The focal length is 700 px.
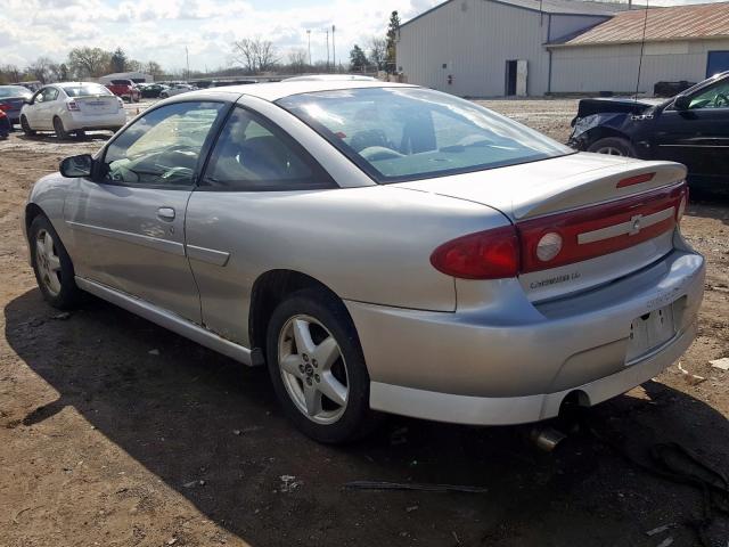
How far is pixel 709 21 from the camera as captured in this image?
124ft

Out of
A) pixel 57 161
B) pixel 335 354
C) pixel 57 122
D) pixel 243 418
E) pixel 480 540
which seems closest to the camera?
pixel 480 540

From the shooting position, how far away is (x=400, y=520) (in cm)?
273

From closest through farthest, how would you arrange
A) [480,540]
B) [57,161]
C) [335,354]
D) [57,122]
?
[480,540], [335,354], [57,161], [57,122]

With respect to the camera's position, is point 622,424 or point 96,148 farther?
point 96,148

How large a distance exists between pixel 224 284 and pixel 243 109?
35.0 inches

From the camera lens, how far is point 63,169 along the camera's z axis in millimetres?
4590

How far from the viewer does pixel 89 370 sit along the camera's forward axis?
4246 millimetres

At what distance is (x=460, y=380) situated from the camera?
2.59 meters

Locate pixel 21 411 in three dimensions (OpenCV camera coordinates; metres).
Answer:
(-1.83, 0.74, 3.75)

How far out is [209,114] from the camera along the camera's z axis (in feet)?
12.6

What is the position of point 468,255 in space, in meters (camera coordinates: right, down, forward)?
(0.37, -0.06, 2.50)

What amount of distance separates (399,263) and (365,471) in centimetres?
101

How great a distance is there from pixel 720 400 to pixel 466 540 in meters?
1.77

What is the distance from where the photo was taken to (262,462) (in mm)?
3178

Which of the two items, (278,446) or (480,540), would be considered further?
(278,446)

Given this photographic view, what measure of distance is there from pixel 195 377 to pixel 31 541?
4.94 ft

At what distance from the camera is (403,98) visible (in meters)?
3.79

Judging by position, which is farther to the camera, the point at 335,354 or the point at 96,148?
the point at 96,148

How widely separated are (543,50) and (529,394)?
152 ft

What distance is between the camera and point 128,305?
14.3 ft

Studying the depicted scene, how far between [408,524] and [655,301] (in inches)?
52.2

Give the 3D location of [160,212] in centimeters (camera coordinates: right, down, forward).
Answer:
(-109, -33, 377)
